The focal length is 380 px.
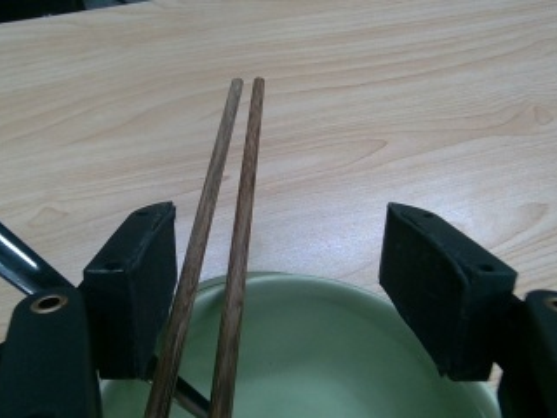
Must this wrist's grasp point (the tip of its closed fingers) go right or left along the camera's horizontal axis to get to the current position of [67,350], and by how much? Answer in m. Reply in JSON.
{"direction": "left", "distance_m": 0.030}

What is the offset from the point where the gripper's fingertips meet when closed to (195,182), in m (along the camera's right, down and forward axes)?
(-0.046, -0.023, 0.099)

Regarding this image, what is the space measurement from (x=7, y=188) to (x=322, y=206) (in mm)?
180

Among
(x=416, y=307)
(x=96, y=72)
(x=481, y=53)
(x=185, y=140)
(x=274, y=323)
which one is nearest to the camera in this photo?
(x=416, y=307)

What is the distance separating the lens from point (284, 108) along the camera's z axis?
244 mm

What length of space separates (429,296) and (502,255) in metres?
0.15

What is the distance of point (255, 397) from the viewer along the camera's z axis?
0.484 ft

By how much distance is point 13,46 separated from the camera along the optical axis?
0.26 metres

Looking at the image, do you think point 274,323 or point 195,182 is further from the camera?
point 195,182

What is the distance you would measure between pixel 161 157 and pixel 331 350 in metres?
0.15

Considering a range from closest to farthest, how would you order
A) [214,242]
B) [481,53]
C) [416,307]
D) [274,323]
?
[416,307]
[274,323]
[214,242]
[481,53]

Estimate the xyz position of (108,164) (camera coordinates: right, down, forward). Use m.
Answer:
(-0.100, -0.026, 0.214)

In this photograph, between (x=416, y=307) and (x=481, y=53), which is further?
(x=481, y=53)

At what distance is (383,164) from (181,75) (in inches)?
5.68

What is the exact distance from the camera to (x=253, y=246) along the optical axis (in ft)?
0.65

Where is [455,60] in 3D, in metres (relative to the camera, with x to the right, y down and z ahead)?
(0.122, -0.104, 0.274)

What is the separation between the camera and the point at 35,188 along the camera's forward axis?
0.20m

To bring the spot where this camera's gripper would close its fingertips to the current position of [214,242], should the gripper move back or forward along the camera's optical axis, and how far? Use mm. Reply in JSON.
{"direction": "forward", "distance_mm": 83}

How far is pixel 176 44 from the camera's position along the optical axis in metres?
0.27

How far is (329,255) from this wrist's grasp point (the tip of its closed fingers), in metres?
0.09

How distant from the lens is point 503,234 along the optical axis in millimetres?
212

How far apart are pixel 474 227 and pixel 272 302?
0.14 meters

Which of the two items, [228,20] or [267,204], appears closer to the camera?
[267,204]

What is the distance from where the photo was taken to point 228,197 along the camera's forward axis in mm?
210

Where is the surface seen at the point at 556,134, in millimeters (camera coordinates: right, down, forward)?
(169, -45, 247)

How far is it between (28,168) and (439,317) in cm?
22.7

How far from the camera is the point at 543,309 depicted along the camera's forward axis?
0.07 m
